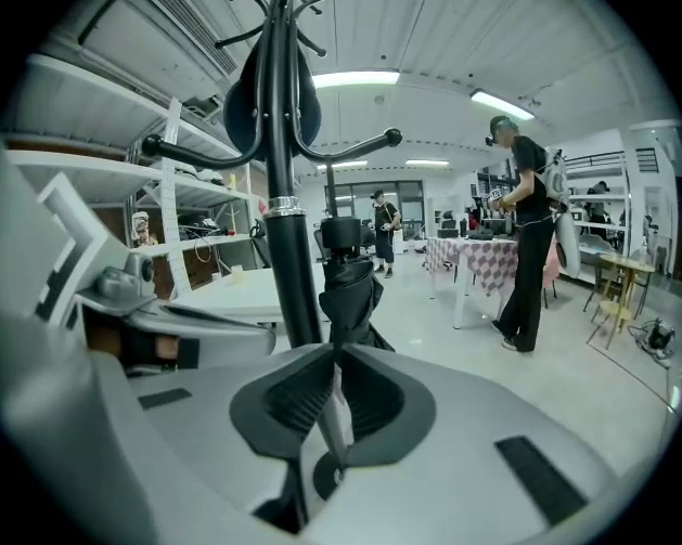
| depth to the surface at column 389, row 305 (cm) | 199.8 |
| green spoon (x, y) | Can't see any green spoon. |
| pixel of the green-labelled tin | Not found. |
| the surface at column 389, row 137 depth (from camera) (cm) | 14.2 |
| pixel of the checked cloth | column 477, row 254 |
